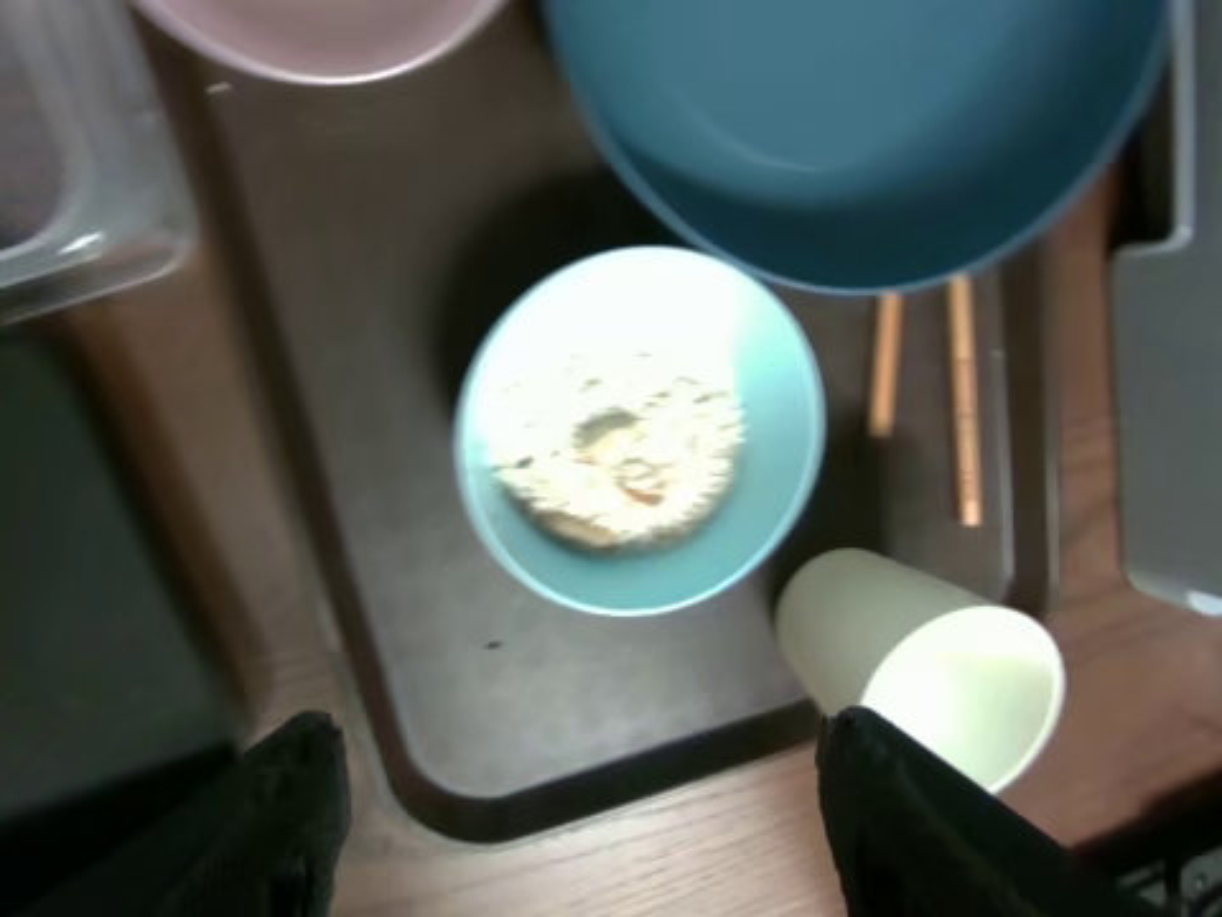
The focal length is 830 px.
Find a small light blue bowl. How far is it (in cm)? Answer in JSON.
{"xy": [640, 296], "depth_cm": 27.3}
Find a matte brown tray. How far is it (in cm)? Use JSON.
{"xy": [426, 182], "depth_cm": 27.6}
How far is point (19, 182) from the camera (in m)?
0.246
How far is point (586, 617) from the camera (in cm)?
32.7
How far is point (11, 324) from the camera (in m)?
0.255
